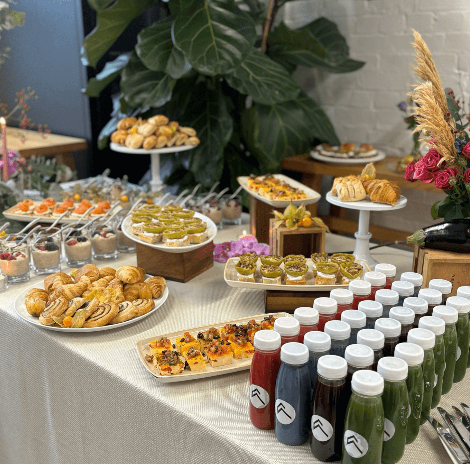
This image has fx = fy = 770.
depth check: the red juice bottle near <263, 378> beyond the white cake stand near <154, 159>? No
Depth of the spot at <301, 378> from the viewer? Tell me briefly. 1.14 m or so.
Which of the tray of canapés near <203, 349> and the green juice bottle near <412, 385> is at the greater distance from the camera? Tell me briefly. Probably the tray of canapés.
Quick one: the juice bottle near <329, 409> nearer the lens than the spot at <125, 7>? Yes
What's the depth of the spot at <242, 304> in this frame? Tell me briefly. Around 1.68 m.
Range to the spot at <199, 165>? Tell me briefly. Around 2.85 m.
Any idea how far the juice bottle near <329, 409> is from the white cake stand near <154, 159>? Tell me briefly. About 1.43 m.
